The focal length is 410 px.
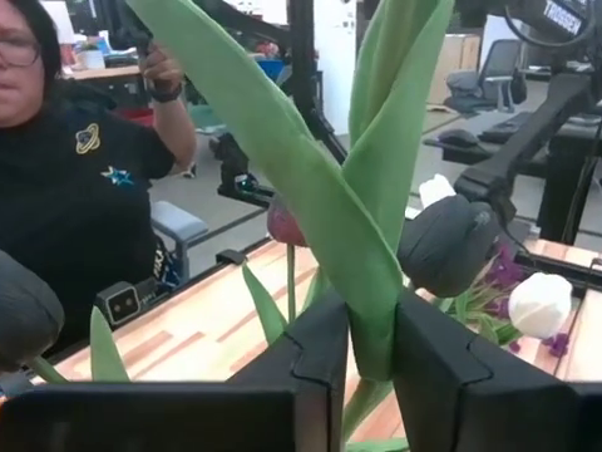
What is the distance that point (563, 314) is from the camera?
23.1 cm

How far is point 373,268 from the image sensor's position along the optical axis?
9.0 cm

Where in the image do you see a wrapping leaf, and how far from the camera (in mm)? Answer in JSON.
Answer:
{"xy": [374, 329], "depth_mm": 93}

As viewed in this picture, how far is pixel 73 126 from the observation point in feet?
2.33

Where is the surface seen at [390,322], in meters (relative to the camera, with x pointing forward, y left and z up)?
(0.093, -0.021, -0.022)

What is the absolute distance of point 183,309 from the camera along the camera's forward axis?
624mm

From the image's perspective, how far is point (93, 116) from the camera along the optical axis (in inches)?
29.10

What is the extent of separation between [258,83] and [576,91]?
0.73m

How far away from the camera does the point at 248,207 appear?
3.13m

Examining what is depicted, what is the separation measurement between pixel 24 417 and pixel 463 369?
0.181 feet

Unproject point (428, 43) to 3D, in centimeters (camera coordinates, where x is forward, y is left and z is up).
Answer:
(9.1, -2.9, 4.2)

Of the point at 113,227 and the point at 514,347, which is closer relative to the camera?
the point at 514,347

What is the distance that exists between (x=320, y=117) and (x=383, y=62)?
0.71 m

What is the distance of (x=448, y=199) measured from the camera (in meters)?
0.18

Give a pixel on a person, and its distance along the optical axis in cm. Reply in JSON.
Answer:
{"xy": [11, 139], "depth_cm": 64.9}

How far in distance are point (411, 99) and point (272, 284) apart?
60.2cm

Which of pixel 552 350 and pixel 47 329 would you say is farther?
pixel 552 350

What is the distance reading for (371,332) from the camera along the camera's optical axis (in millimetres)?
93

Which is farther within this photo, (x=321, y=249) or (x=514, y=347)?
(x=514, y=347)
